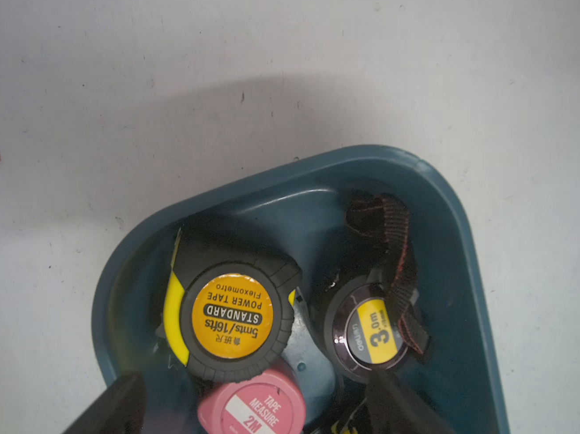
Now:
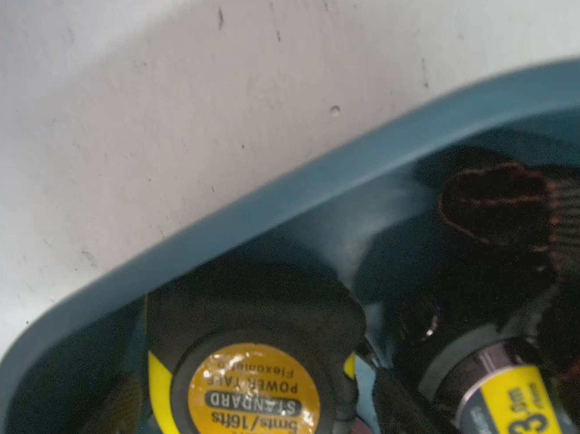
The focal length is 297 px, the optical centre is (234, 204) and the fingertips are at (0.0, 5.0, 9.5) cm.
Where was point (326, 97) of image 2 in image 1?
[292, 151]
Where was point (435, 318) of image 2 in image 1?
[337, 275]
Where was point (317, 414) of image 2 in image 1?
[270, 325]
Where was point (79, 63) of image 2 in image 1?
[153, 98]
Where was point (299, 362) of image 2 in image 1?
[264, 288]
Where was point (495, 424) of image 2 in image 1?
[364, 335]
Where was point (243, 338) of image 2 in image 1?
[234, 270]
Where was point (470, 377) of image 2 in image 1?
[351, 305]
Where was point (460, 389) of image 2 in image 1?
[346, 312]
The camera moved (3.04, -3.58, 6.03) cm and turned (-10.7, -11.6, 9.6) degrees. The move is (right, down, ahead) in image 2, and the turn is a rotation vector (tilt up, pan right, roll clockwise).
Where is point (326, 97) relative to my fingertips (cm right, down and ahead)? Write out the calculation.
Same point in image 1: (292, 151)
Lens distortion: small
Without the rotation = (292, 151) rotated by (10.7, 11.6, -9.6) degrees = (347, 70)
Shift in y = 70 - 97 = -27 px
Pixels from centre = 70 - 204 = -134 px
Depth = (focal length * move down - pixels from centre * move ahead) / shift = (297 * (-3.58) - (-134) * 6.03) / (-27) = (-1063.26 - (-808.02)) / (-27) = -255.24 / (-27) = 9.5 cm
Right of the camera ~ 3.0 cm
Down from the camera ~ -3.3 cm
Offset = (right, down, depth) - fingertips = (3.0, -3.3, 9.5) - (0.0, 5.0, 9.5) = (3.0, -8.3, 0.0) cm
Would the fingertips close on that exact spot? no
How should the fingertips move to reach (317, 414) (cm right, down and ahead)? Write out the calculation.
Same point in image 1: (270, 325)
Lens distortion: small
Without the rotation = (270, 325) rotated by (10.7, 11.6, -9.6) degrees = (345, 256)
Shift in y = 256 - 414 = -158 px
Pixels from centre = 256 - 204 = 52 px
Depth = (focal length * move down - pixels from centre * move ahead) / shift = (297 * (-3.58) - 52 * 6.03) / (-158) = (-1063.26 - 313.56) / (-158) = -1376.82 / (-158) = 8.7 cm
Right of the camera ~ 2.4 cm
Down from the camera ~ 5.8 cm
Offset = (right, down, depth) - fingertips = (2.4, 5.8, 8.7) - (0.0, 5.0, 9.5) = (2.4, 0.8, -0.8) cm
Would the fingertips close on that exact spot? maybe
